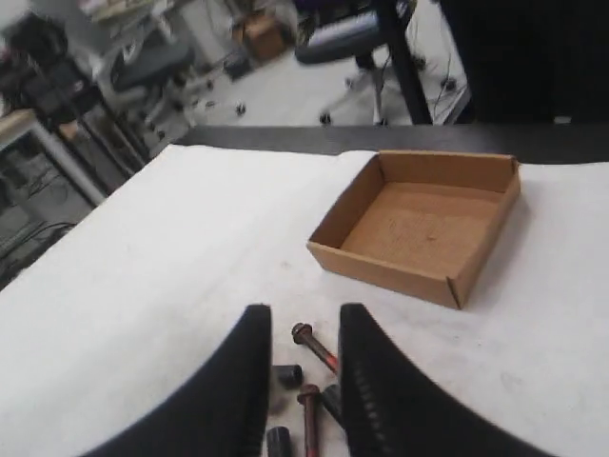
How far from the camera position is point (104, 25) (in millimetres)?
3260

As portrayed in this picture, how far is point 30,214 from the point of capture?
2.99 meters

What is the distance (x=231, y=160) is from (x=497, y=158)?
1.460ft

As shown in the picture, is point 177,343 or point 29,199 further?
point 29,199

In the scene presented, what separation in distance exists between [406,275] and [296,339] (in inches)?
4.49

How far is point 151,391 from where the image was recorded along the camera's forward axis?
0.45 metres

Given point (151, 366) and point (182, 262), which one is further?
point (182, 262)

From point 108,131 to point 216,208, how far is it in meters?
2.05

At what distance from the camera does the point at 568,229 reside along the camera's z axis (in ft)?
1.29

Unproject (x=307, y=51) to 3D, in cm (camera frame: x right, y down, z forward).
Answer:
(1.2, -65.0, 196.3)

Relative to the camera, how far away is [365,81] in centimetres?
249.5

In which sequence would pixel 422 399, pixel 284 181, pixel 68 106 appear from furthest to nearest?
pixel 68 106
pixel 284 181
pixel 422 399

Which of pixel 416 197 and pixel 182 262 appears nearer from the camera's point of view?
pixel 416 197

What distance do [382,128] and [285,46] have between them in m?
2.98

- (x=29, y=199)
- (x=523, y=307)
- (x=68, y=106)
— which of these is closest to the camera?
(x=523, y=307)

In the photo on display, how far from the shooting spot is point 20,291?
715 mm

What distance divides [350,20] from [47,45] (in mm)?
1400

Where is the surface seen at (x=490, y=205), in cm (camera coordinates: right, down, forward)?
(17.7, -0.1, 44.8)

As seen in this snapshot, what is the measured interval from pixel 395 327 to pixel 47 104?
7.057ft

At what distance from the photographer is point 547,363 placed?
319 millimetres

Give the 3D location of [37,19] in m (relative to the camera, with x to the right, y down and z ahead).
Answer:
(-1.234, -0.863, 2.164)

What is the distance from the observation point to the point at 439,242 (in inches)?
17.25

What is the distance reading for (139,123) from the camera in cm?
316.2
